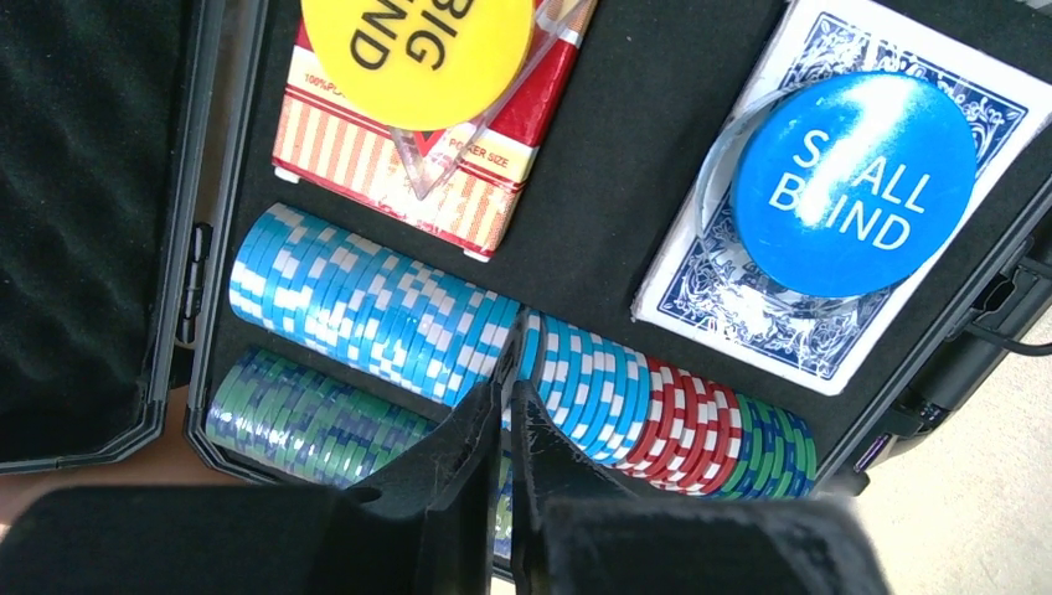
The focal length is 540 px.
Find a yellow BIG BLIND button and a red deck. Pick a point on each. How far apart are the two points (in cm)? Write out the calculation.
Yellow BIG BLIND button: at (416, 42), depth ≈ 11.2 cm
Red deck: at (372, 149), depth ≈ 13.7 cm
Gap in the image plane ≈ 2.3 cm
Depth gap = 13.7 - 11.2 = 2.5 cm
Total distance = sqrt(gap in the image plane^2 + depth gap^2) = sqrt(2.3^2 + 2.5^2) = 3.4 cm
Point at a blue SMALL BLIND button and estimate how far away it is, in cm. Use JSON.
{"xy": [854, 182], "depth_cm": 11.5}
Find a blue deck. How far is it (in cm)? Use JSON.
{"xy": [746, 298], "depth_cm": 14.1}
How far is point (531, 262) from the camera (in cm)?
15.2
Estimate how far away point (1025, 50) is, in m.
0.12
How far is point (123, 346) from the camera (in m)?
0.18
